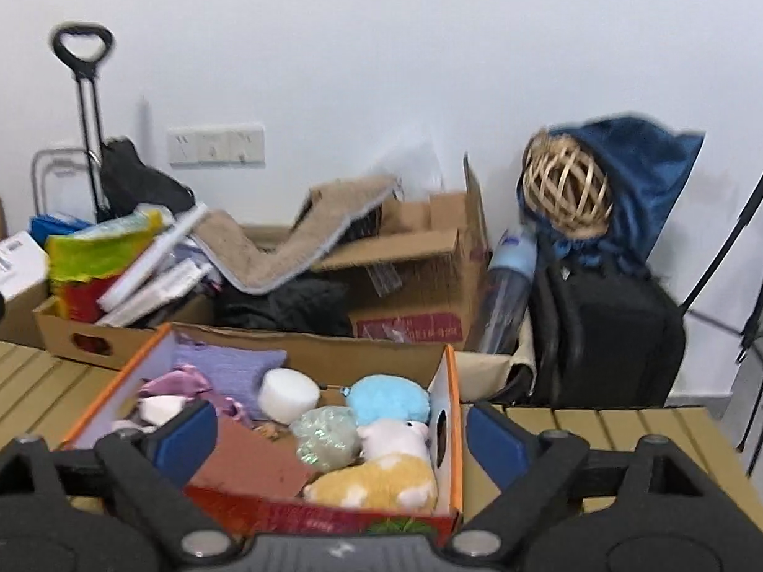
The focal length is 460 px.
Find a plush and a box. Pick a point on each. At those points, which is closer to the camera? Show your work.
Plush: pixel (374, 396), depth ≈ 45.4 cm
Box: pixel (336, 362), depth ≈ 51.6 cm
Comparison: 45.4 < 51.6
Closer: plush
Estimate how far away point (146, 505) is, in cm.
6.4
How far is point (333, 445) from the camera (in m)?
0.391
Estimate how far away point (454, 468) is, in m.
0.328
